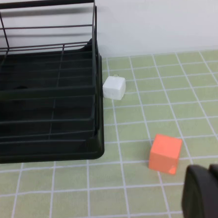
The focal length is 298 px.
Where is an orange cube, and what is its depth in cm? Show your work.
Position in the image: (165, 154)
Edge pixels: (160, 171), (169, 136)
Size in pixels = √((169 - 160)² + (171 - 136)²) = 36 px
Actual size ≈ 5.3 cm
Depth = focal length × actual size / size in pixels = 298 × 5.3 / 36 = 43.9 cm
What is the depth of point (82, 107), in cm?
55.3
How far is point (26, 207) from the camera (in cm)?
41.2
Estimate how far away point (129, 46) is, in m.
0.715
